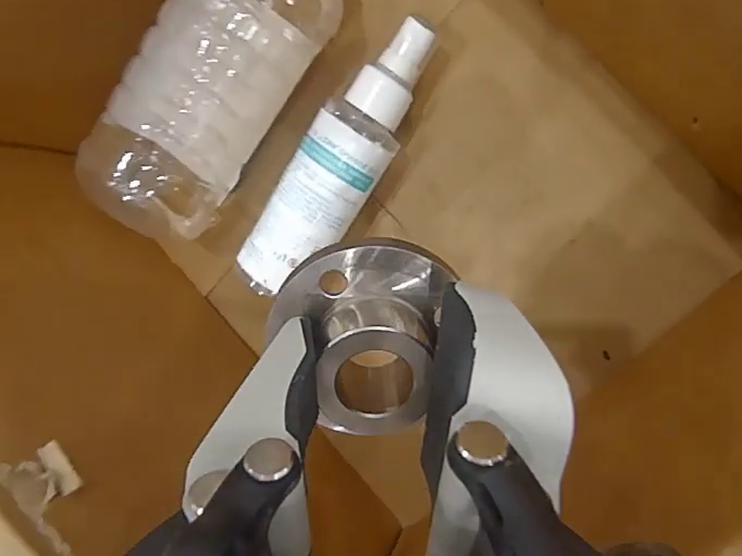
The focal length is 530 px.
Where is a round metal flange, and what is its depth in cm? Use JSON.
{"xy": [369, 300], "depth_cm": 12.5}
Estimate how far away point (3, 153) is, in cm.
24.5
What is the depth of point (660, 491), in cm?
13.4
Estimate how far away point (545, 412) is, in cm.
9.0
